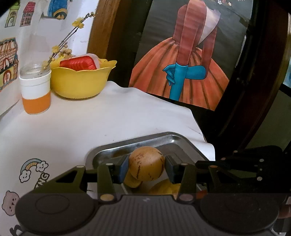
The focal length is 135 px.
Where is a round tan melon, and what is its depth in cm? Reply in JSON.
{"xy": [146, 161], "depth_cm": 14.8}
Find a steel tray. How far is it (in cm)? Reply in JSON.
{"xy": [163, 135], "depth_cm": 27.3}
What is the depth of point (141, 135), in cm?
29.1
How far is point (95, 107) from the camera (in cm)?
33.1
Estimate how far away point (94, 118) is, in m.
0.29
